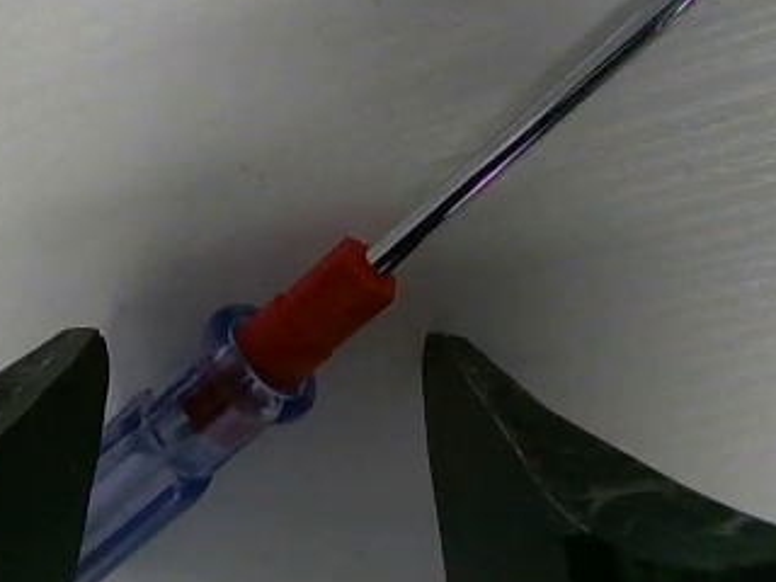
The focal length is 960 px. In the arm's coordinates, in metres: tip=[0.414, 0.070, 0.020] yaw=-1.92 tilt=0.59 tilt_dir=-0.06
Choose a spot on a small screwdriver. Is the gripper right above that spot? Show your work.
Small screwdriver: at (318, 309)
Going straight down, the gripper lands at: (260, 356)
Offset right in the image ~ 0.011 m
Offset up in the image ~ 0.011 m
Image right, in the arm's axes = (cos(yaw), sin(yaw)) = (cos(-1.92), sin(-1.92)) = (-0.342, -0.940)
Image up, in the arm's axes = (-sin(yaw), cos(yaw)) = (0.940, -0.342)
Move = offset right * image right + offset up * image up = 0.011 * (-0.342, -0.940) + 0.011 * (0.940, -0.342) = (0.007, -0.014) m
Target = tip + move = (0.414, 0.070) + (0.007, -0.014) = (0.421, 0.056) m
Length of the move = sqrt(0.007**2 + (-0.014)**2) = 0.016 m
Lined up (within 0.02 m)? 0.016 < 0.02, so yes
